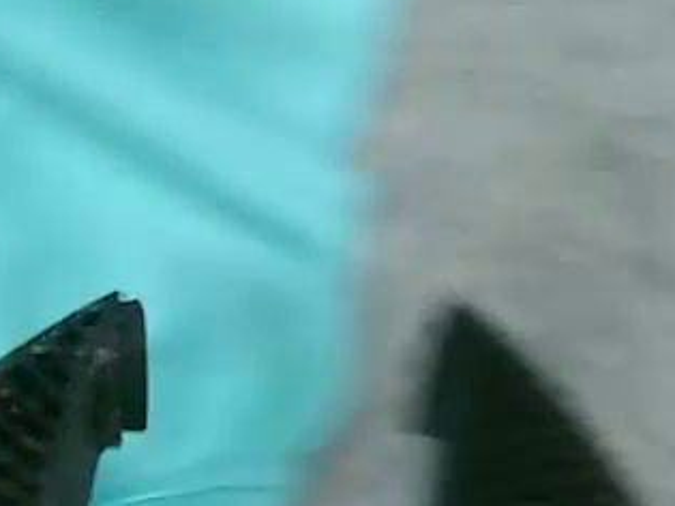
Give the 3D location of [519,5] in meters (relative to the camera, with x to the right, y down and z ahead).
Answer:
(0.042, -0.058, 0.231)

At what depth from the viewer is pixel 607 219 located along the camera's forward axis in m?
0.24

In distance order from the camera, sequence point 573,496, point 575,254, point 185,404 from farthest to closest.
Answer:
1. point 575,254
2. point 185,404
3. point 573,496

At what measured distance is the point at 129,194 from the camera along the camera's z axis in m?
0.20

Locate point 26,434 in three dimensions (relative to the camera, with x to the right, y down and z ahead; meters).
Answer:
(-0.033, 0.020, 0.103)

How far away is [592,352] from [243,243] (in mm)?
87

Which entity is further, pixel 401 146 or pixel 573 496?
pixel 401 146

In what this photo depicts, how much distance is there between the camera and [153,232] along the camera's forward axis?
0.20 meters

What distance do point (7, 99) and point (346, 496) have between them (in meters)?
0.11

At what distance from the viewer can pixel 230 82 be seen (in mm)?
209

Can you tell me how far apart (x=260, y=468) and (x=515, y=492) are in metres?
0.11

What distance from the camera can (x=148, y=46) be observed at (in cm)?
20.4

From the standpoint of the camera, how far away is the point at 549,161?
0.23 meters

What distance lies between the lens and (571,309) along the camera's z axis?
9.26 inches

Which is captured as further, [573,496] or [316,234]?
[316,234]

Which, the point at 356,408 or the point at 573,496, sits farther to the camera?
the point at 356,408

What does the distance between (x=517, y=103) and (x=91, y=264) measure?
0.10 m

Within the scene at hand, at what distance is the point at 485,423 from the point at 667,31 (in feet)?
0.54

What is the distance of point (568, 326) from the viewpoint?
0.23 meters

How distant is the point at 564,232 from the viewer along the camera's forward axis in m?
0.23

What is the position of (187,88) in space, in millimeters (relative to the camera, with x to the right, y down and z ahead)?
(-32, -35, 206)

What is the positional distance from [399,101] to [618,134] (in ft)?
0.18

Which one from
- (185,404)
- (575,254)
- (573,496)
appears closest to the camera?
(573,496)
